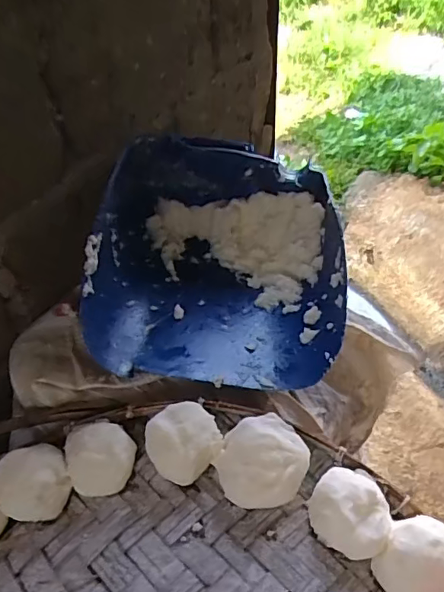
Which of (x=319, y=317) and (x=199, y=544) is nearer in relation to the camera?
(x=199, y=544)

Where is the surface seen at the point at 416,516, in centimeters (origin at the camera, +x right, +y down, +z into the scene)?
(17.9, 20.3, 45.3)

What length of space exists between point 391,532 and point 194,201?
0.528 m

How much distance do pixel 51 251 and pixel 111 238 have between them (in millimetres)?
82

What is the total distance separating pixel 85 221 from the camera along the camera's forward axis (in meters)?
0.707

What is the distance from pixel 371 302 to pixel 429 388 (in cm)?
34.2

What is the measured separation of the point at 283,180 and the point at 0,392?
18.19 inches

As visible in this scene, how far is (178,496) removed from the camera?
49.7 centimetres

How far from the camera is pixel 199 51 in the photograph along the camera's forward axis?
2.437ft

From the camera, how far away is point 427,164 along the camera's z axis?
1.784 metres

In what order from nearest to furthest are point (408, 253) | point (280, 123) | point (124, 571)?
1. point (124, 571)
2. point (408, 253)
3. point (280, 123)

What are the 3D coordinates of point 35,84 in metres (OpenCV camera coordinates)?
(-0.196, -0.222, 0.556)

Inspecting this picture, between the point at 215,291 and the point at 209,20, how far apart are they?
0.383 meters

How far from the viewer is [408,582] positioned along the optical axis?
42.2cm

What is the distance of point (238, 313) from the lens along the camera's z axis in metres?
0.649

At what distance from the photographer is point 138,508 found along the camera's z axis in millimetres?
494

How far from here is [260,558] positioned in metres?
0.444

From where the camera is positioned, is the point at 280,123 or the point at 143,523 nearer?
the point at 143,523

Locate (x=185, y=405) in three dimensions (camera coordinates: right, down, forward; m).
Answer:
(-0.038, 0.114, 0.524)

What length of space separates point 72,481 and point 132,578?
0.376 feet

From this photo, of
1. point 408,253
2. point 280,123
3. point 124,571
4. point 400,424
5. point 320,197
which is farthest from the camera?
point 280,123

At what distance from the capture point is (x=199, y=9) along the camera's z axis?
70.6 centimetres

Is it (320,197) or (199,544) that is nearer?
(199,544)
